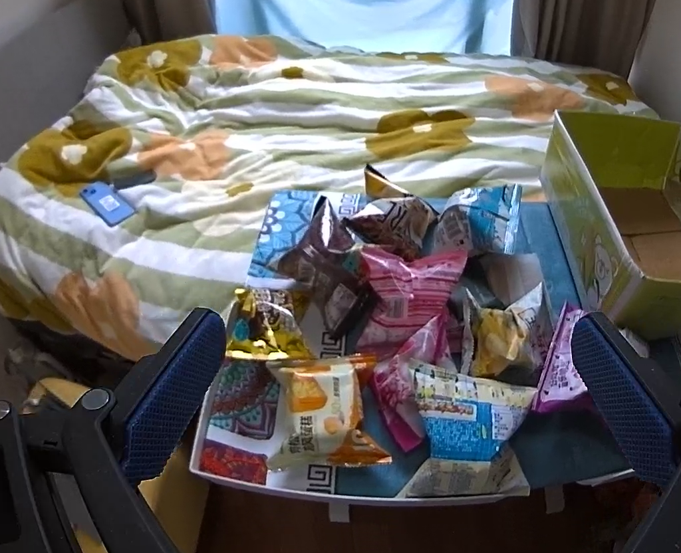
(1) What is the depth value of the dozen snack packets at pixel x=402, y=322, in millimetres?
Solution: 381 millimetres.
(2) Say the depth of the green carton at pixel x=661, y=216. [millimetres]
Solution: 465 millimetres.
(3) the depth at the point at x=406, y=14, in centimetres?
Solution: 130.2 centimetres.
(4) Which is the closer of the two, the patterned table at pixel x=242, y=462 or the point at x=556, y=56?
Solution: The patterned table at pixel x=242, y=462.
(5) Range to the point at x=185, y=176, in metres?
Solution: 0.889 metres.
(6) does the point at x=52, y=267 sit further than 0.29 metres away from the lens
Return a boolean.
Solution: True
